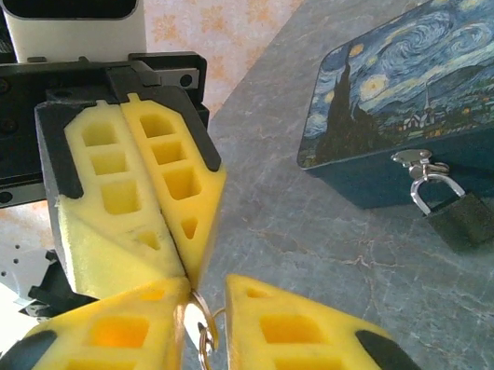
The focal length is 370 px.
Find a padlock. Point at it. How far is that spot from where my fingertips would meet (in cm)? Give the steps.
Where the fingertips would meet: pixel (204, 291), depth ~ 9.3 cm
Padlock: pixel (463, 220), depth ~ 21.8 cm
Ahead = object depth - fingertip depth = 21.8 - 9.3 = 12.5 cm
Right of the fingertips ~ 15.7 cm
Down from the fingertips ~ 0.5 cm
Total distance = sqrt(ahead**2 + right**2 + down**2) = sqrt(12.5**2 + 15.7**2 + 0.5**2) = 20.1 cm
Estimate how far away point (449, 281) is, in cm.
22.6
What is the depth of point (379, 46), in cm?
28.1
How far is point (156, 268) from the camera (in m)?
0.090
